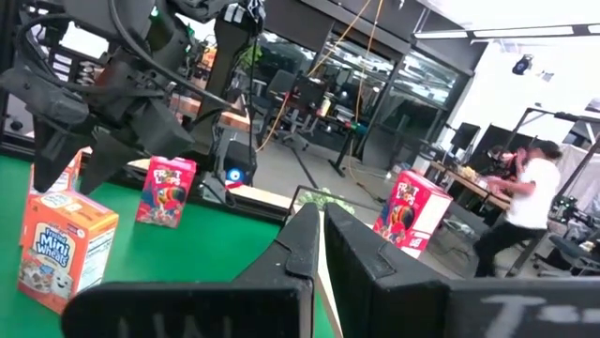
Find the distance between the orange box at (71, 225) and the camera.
~30.9 centimeters.
